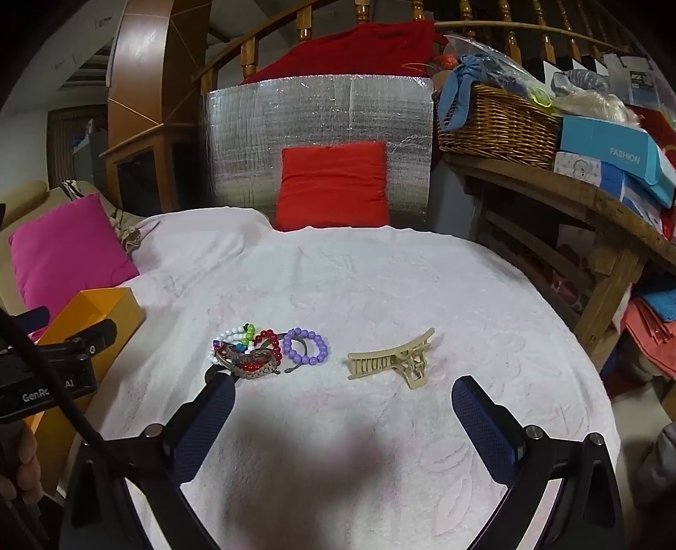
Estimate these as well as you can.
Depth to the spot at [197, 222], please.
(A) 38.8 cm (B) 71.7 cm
(B)
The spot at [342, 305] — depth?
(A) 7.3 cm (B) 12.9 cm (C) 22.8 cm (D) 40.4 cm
(D)
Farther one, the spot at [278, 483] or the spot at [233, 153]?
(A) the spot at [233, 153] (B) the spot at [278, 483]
(A)
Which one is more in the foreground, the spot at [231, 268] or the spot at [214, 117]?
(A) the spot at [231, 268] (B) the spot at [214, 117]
(A)
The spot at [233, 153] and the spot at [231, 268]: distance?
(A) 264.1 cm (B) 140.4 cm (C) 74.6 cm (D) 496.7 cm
(C)
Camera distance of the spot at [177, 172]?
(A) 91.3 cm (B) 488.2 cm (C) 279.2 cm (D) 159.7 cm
(A)
